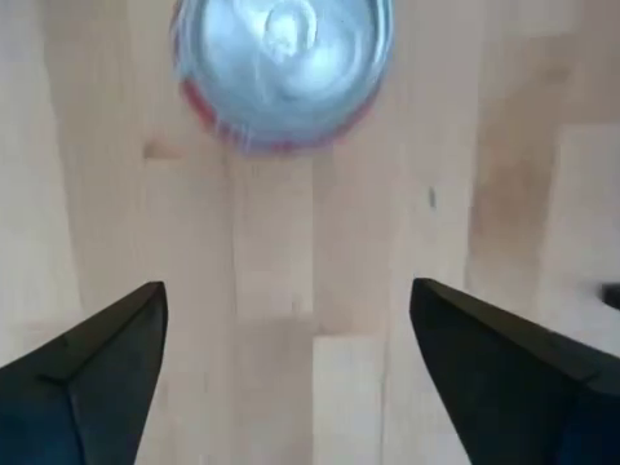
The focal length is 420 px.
Distance of the can seen at (283, 58) from the lens?
Answer:
approx. 0.215 metres
in my own camera frame should I move up or down so I'm pointing straight at the can seen at (283, 58)
Answer:
up
